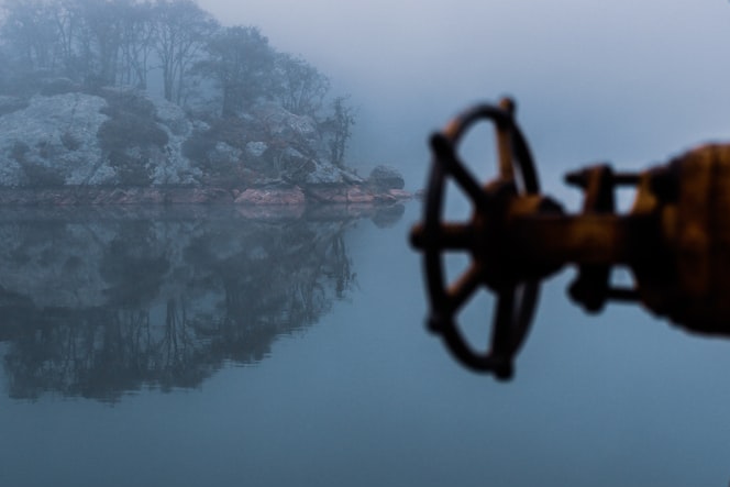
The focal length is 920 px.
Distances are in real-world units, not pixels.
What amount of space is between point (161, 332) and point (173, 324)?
1418 millimetres

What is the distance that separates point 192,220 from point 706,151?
74.8 metres

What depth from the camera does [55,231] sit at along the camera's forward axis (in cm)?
6762

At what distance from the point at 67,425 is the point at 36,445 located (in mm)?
1924

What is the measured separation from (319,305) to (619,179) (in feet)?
134

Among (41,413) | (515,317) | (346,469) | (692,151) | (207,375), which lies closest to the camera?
(692,151)

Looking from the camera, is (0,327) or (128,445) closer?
(128,445)

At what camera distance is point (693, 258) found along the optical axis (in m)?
3.45

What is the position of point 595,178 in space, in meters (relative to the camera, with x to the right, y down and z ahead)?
(0.97, -0.28, 3.92)

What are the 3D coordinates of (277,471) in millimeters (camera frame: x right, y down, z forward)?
(-2159, 5581, 22669)

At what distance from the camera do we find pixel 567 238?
3748 mm

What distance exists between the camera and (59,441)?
82.0 feet

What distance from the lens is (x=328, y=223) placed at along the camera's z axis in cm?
7572

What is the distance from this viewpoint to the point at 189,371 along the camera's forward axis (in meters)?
33.2

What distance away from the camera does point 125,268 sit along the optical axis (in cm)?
5192

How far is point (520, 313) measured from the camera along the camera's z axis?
177 inches

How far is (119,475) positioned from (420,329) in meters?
19.0

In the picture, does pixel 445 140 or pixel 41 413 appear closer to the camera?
pixel 445 140

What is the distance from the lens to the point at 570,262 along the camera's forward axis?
149 inches

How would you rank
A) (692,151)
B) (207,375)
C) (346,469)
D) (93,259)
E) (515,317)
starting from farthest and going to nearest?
(93,259) > (207,375) > (346,469) > (515,317) > (692,151)

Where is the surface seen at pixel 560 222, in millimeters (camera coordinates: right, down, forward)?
(784, -86, 3753)

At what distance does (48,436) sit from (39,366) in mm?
7400

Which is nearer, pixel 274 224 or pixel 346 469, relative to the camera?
pixel 346 469
